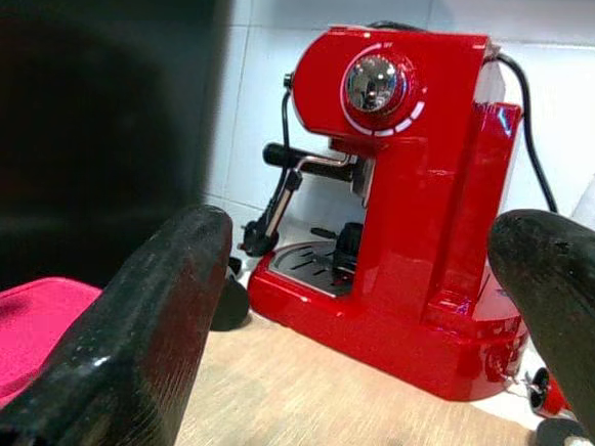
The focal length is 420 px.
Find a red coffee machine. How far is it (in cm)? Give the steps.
Pixel: (413, 303)
Endpoints: (386, 30), (386, 371)
Apparent span = 371 - 30 = 341 px
Real span ~ 27.7 cm
Depth = focal length * real span / apparent span = 420 * 27.7 / 341 = 34.1 cm
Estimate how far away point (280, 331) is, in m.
0.370
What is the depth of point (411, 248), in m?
0.332
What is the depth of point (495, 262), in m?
0.098
